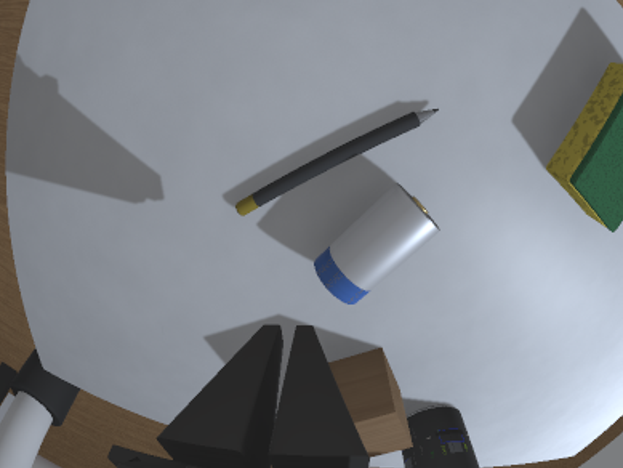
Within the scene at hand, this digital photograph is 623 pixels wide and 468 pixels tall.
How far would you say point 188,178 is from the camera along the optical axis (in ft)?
0.561

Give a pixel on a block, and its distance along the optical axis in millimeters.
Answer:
(373, 401), 183 millimeters

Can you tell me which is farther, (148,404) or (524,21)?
(148,404)

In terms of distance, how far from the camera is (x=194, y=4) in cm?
13.0

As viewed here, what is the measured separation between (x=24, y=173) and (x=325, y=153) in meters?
0.215

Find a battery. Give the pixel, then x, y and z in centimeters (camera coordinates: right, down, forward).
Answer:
[375, 246], at (3.0, 0.6, 15.1)

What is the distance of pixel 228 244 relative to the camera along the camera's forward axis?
7.41 inches

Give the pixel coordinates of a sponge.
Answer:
(614, 145)

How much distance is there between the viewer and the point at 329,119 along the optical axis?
0.511 ft

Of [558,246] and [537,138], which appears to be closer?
[537,138]

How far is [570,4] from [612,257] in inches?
7.81

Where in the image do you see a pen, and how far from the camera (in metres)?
[332,159], 0.157 metres

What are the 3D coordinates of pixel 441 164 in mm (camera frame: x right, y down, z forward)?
(69, -39, 163)

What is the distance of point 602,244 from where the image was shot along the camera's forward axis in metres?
0.179

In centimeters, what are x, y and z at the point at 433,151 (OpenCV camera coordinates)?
(6.4, -4.5, 16.0)

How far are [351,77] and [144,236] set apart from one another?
0.496ft

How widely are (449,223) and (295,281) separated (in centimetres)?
9.9

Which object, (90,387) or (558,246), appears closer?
(558,246)

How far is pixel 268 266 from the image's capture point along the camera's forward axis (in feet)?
0.636

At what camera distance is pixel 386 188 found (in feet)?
0.559

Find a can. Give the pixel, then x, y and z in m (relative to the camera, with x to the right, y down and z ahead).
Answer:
(455, 454), at (0.114, 0.182, 0.204)

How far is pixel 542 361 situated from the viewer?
9.24 inches
